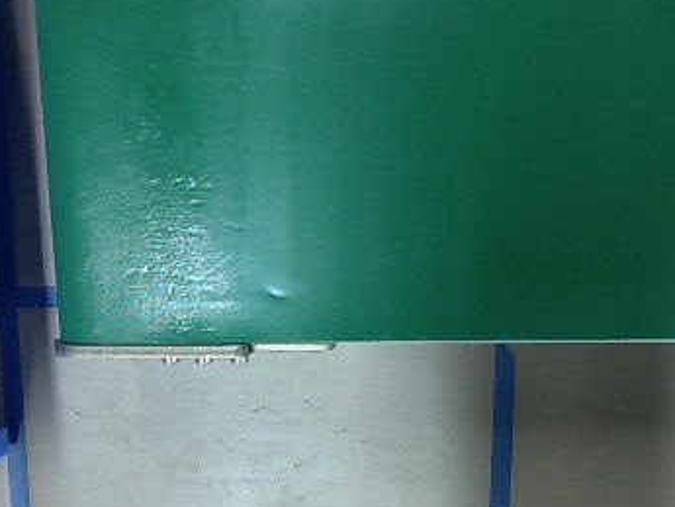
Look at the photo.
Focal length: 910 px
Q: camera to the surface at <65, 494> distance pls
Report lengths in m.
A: About 0.460 m.
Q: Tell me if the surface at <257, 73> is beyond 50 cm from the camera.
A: No.
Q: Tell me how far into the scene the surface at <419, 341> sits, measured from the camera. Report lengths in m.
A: About 0.360 m.
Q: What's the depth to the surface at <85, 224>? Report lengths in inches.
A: About 14.7 in.
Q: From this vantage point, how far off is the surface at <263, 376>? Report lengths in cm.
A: About 44.3 cm.
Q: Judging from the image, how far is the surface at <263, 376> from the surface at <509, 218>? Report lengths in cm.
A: About 15.5 cm.
